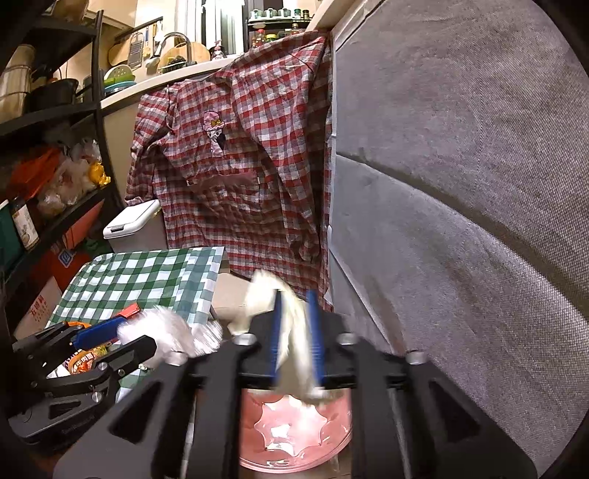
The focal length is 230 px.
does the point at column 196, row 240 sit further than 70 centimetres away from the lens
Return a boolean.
true
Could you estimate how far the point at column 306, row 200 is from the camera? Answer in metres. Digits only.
0.48
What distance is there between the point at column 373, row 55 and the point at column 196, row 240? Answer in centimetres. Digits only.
89
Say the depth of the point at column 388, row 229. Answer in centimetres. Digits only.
23
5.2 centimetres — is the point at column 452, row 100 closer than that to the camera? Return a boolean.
false
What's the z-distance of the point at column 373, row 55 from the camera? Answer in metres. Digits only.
0.18
